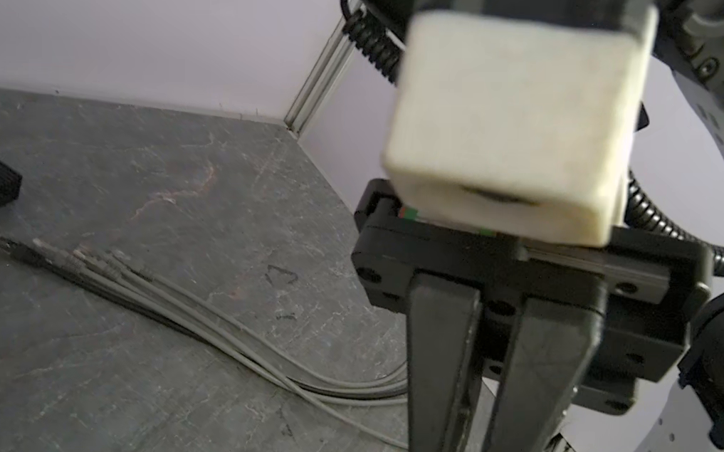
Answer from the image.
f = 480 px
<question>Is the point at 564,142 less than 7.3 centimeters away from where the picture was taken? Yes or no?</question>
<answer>yes</answer>
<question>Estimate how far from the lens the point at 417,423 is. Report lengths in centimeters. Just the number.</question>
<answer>11.8</answer>
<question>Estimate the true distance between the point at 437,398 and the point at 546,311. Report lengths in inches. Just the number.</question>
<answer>1.4</answer>
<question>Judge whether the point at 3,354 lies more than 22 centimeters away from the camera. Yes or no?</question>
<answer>yes</answer>
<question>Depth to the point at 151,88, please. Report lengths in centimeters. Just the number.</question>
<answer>73.7</answer>
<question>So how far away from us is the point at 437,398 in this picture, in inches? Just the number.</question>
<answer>4.7</answer>
